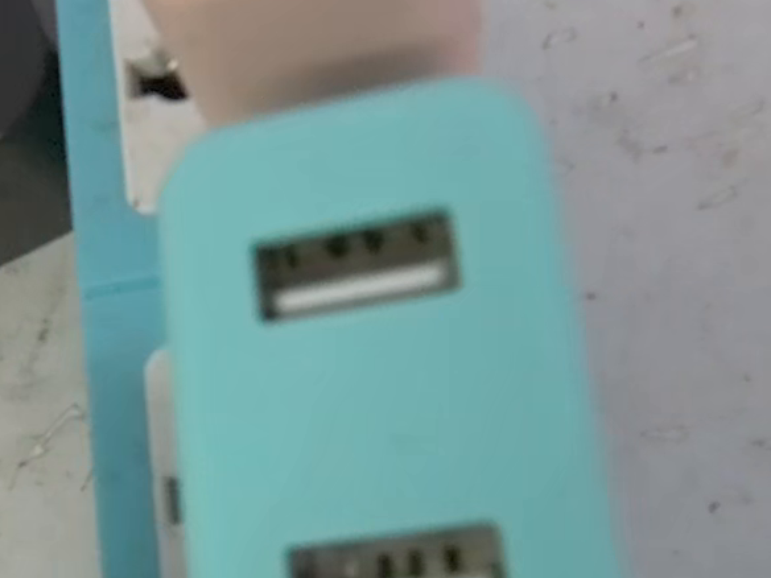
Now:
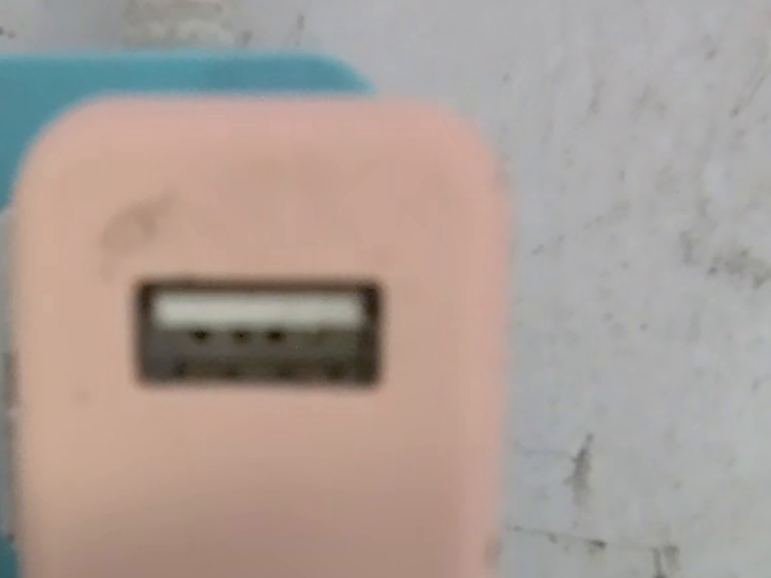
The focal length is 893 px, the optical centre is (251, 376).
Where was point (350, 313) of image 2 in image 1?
moved
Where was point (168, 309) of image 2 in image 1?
moved
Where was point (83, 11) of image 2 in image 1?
out of view
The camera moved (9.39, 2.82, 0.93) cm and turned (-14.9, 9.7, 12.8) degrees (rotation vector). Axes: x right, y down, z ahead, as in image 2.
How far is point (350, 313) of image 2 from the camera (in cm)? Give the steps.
Match in image 1: it moved, so can't triangulate
Depth by eye ≈ 4.4 cm
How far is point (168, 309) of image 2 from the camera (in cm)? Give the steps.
Match in image 1: it moved, so can't triangulate
Depth by eye ≈ 4.4 cm
